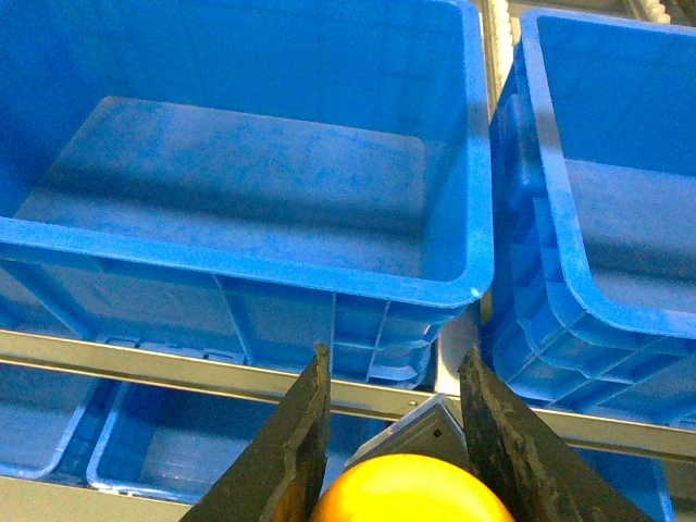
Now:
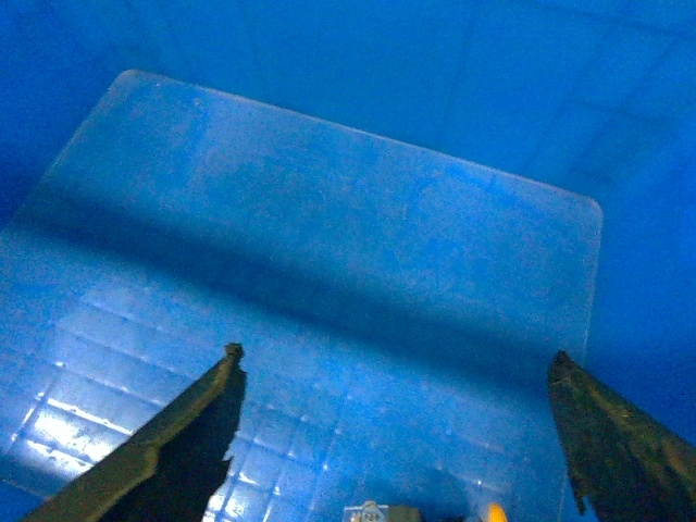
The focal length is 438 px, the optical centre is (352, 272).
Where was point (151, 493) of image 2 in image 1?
on the gripper
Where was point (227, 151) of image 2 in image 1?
[184, 136]
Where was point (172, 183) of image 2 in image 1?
[148, 156]
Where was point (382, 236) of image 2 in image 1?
[292, 170]
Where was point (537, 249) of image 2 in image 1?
[387, 166]
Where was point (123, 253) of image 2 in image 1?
[121, 198]
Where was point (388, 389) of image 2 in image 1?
[307, 246]
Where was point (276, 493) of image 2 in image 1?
hidden
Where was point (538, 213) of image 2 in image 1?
[385, 148]
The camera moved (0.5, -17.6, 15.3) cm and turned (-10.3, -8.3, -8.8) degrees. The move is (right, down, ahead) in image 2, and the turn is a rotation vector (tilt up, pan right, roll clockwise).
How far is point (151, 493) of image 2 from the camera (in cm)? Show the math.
Same point in image 1: it moves with the camera, so can't triangulate
Depth by eye ≈ 6.5 cm
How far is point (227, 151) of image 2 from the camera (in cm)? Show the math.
Same point in image 1: (184, 136)
Lens distortion: small
Without the rotation = (184, 136) rotated by (10.3, 8.3, 8.8) degrees = (272, 31)
Shift in y = 31 − 151 = -120 px
Pixels from centre = 31 − 272 = -241 px
Depth = (focal length × move down − pixels from centre × move ahead) / shift = (438 × (-17.6) − (-241) × 15.3) / (-120) = (-7708.8 − (-3687.3)) / (-120) = -4021.5 / (-120) = 33.5 cm
